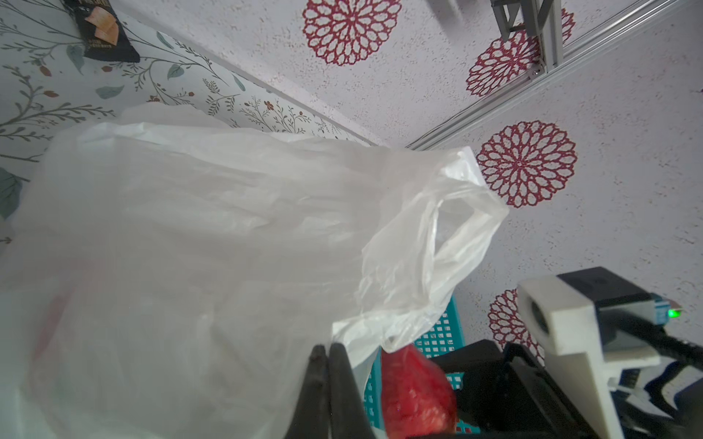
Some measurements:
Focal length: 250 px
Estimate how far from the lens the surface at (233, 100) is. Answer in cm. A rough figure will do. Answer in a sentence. The z-distance from the camera to the surface at (233, 100) is 37 cm.
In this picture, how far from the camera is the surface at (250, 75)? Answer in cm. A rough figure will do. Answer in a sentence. From the viewpoint of this photo, the surface at (250, 75) is 43 cm away.
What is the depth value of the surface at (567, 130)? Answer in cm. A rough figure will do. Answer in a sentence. In camera coordinates, the surface at (567, 130) has a depth of 58 cm.
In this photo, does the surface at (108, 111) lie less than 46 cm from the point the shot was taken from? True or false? True
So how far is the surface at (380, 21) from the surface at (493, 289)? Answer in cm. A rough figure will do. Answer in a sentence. Between the surface at (380, 21) and the surface at (493, 289), the distance is 65 cm.
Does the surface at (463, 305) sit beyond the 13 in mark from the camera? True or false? True
